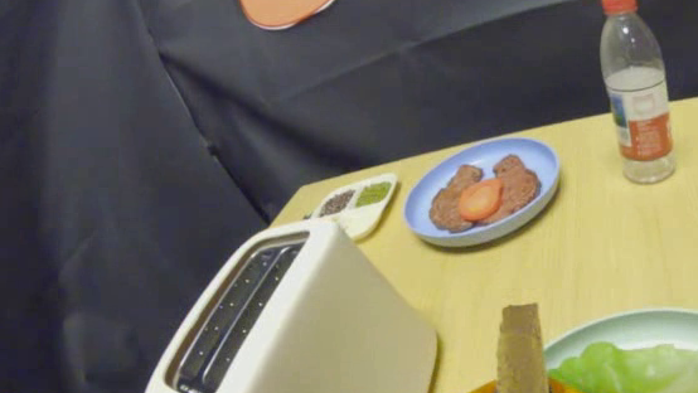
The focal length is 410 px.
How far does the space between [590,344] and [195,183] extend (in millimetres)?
937

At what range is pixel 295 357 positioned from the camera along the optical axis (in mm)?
209

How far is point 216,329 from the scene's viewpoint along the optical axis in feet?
0.848

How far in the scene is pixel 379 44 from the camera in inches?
29.21

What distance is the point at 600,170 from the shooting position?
41.4 centimetres

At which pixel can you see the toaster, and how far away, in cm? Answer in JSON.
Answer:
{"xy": [289, 360], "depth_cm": 20.5}

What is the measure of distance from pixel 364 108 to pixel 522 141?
1.311ft

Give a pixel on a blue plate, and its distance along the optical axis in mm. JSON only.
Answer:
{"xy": [484, 193], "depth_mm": 456}

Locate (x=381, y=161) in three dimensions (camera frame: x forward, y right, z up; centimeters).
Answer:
(88.7, 6.9, 8.5)

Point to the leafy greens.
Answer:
(658,389)

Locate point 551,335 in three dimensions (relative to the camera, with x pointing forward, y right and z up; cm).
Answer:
(27.5, 15.1, -13.0)

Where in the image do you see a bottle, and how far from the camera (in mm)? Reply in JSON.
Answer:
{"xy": [636, 91], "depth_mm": 297}

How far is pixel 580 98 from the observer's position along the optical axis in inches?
24.72

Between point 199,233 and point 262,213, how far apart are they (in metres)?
0.204

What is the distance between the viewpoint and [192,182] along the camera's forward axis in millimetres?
953

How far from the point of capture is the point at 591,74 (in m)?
0.592

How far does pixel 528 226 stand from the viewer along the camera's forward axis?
405mm

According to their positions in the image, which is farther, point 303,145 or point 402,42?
point 303,145

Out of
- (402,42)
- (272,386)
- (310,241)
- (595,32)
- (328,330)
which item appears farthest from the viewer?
(402,42)

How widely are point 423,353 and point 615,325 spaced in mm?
152
